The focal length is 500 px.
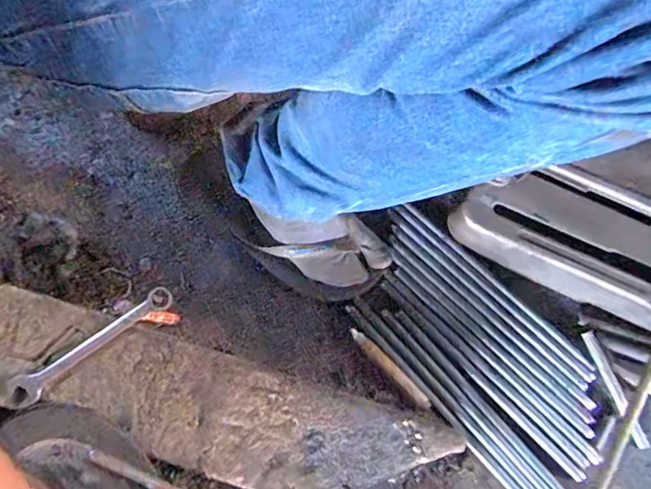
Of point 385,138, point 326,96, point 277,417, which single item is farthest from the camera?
point 277,417

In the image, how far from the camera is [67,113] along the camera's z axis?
26.00 inches

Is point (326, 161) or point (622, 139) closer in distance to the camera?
point (622, 139)

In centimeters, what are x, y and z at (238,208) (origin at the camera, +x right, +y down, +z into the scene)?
(-10.9, -4.6, 62.6)

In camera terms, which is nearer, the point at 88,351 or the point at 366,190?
the point at 366,190

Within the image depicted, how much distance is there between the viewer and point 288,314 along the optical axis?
607 mm

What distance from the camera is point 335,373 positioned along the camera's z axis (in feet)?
1.94

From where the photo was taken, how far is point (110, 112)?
65.8 cm

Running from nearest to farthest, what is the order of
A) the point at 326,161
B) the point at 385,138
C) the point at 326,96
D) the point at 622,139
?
the point at 622,139 < the point at 385,138 < the point at 326,96 < the point at 326,161

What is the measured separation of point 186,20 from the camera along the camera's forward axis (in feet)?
0.76

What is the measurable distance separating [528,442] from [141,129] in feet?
2.01

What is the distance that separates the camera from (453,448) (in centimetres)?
54.2

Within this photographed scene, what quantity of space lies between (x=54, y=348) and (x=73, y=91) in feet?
1.12

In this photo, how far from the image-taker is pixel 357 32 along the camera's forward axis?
0.625ft

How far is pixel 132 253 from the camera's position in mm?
626

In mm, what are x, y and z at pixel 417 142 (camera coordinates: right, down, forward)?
(43, -48, 235)

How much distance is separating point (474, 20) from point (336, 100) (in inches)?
5.00

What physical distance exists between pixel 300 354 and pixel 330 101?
0.37m

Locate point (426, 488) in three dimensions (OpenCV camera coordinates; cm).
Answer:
(10.7, 25.9, 53.4)

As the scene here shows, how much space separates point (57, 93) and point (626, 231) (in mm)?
727

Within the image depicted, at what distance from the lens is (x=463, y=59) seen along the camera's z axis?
0.589 feet

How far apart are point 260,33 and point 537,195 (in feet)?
1.50
